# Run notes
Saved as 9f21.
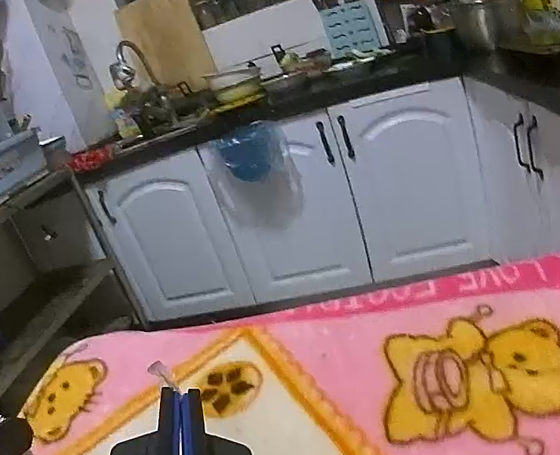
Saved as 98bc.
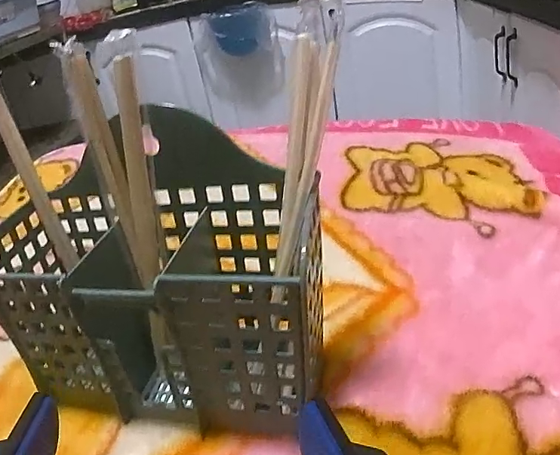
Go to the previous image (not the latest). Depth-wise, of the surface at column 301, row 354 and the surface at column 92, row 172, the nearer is the surface at column 301, row 354.
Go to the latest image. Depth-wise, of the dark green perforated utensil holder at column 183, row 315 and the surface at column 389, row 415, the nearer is the dark green perforated utensil holder at column 183, row 315.
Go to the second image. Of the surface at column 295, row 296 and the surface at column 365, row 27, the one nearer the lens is the surface at column 295, row 296.
